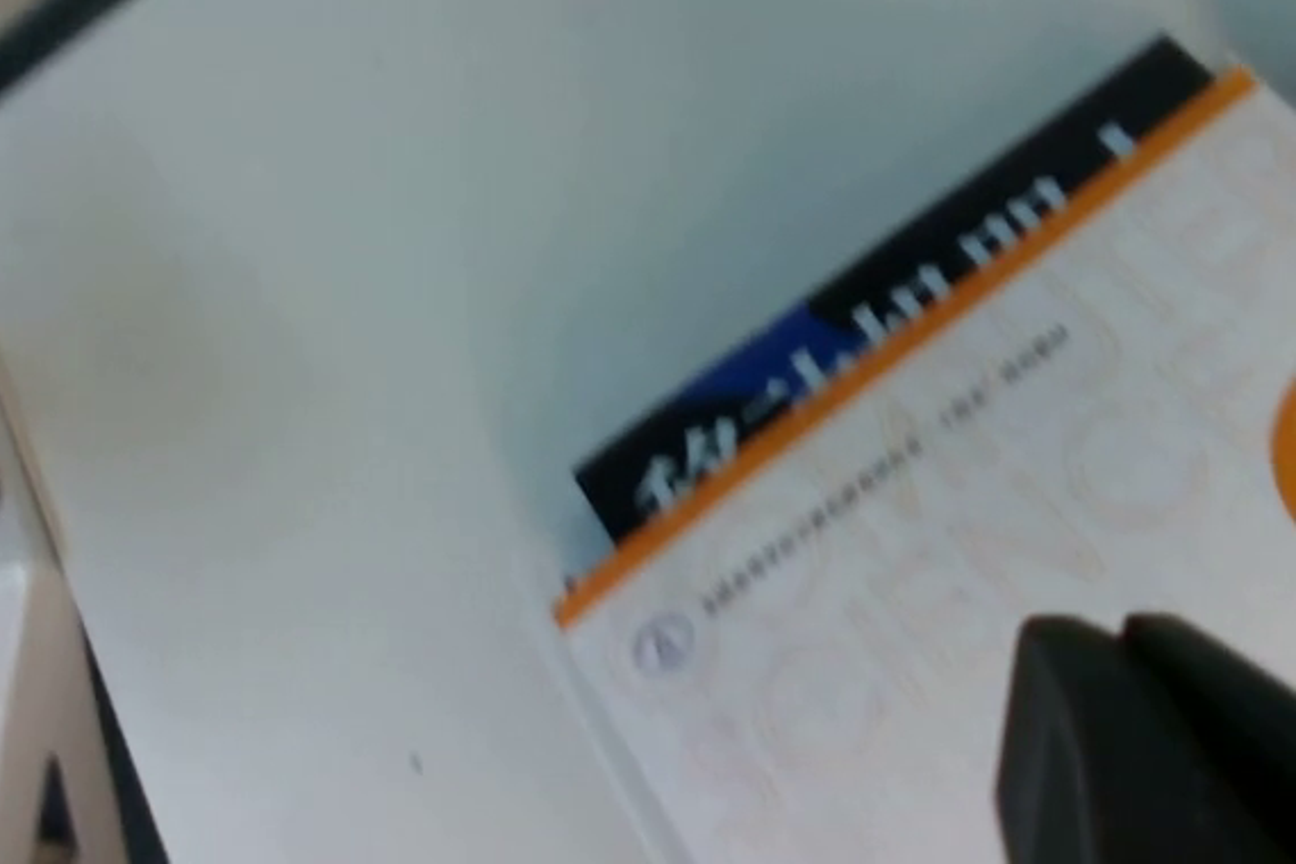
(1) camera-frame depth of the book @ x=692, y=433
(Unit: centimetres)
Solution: The book @ x=692, y=433 is at a depth of 33.4 centimetres.
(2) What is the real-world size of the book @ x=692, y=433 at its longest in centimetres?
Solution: Measured end to end, the book @ x=692, y=433 is approximately 17.2 centimetres.
